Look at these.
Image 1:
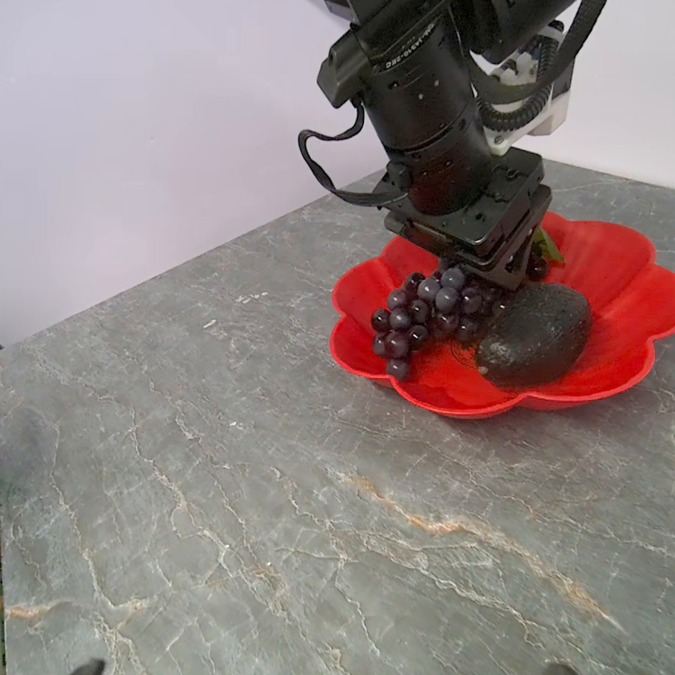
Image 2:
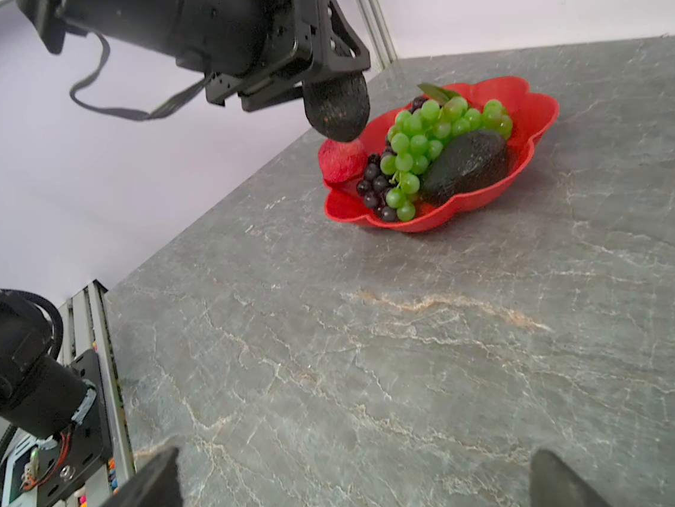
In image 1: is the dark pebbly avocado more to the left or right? right
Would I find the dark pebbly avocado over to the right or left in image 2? right
